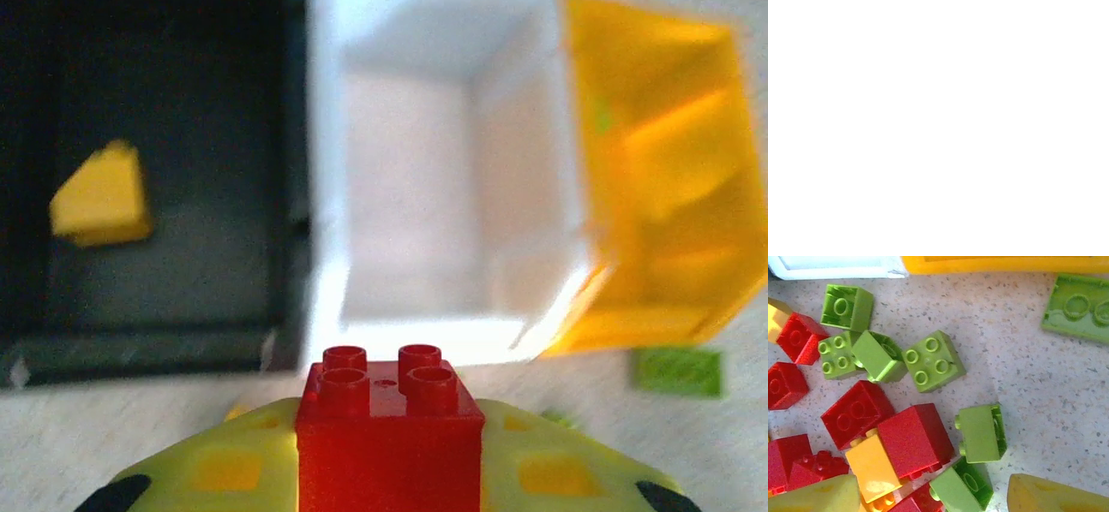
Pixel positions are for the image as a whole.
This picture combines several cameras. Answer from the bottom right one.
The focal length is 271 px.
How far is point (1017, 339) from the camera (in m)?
0.175
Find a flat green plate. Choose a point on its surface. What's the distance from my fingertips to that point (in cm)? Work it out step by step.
Where the fingertips would meet: at (932, 488), depth ≈ 9.3 cm
Flat green plate: at (1096, 313), depth ≈ 15.1 cm
Ahead = object depth − fingertip depth = 15.1 − 9.3 = 5.8 cm
Right of the fingertips ≈ 9.3 cm
Down from the fingertips ≈ -7.6 cm
Distance = √(ahead² + right² + down²) = √(5.8² + 9.3² + (-7.6)²) = 13.3 cm
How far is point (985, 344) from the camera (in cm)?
18.3
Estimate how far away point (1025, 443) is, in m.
0.173
